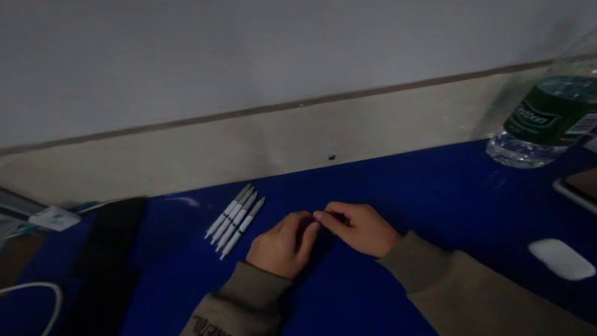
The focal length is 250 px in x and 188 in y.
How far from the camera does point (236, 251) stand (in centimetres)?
38.3

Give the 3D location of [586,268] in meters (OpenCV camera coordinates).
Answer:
(0.344, 0.159, 0.282)

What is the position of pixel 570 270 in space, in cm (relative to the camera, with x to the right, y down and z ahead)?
(32.3, 16.1, 28.2)

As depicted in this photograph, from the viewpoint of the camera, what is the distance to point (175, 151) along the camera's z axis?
16.76 inches

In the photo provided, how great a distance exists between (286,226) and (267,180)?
192 millimetres

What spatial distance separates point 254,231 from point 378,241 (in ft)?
0.65

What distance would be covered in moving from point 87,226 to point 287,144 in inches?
16.55

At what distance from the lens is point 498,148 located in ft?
1.42

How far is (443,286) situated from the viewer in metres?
0.26

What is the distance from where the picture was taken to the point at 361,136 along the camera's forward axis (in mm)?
450

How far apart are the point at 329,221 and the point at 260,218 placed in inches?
5.46

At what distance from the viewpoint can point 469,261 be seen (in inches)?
10.56

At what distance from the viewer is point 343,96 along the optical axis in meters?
0.37

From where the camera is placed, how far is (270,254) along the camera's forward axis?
30.4 centimetres

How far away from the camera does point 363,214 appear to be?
326 millimetres

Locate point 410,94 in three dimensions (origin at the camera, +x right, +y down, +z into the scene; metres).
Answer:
(0.183, -0.159, 0.385)
